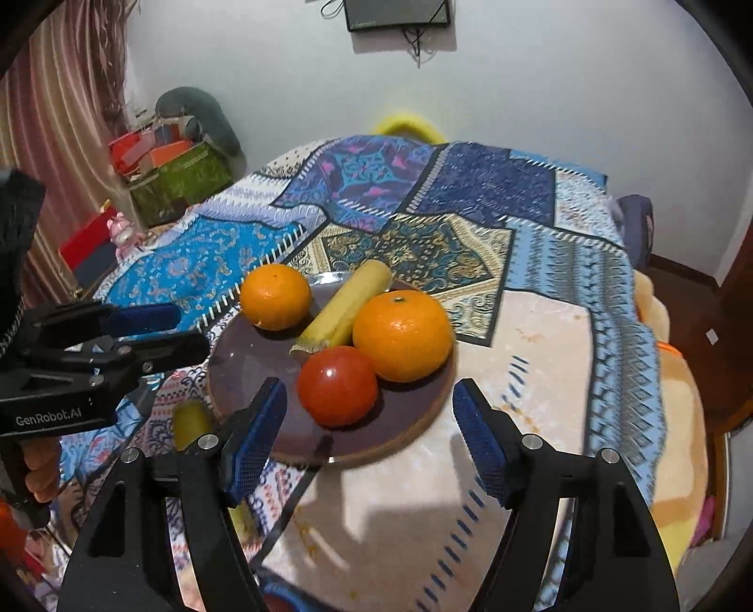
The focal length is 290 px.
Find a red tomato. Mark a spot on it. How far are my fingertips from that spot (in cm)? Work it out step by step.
Where the fingertips would meet: at (370, 392), depth ≈ 12.9 cm
Red tomato: at (338, 386), depth ≈ 15.6 cm
Ahead = object depth - fingertip depth = 15.6 - 12.9 = 2.7 cm
Right of the fingertips ≈ -1.8 cm
Down from the fingertips ≈ 0.5 cm
Distance = √(ahead² + right² + down²) = √(2.7² + (-1.8)² + 0.5²) = 3.3 cm
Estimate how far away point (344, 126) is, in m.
1.113
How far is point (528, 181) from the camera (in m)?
0.360
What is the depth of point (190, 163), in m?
1.121
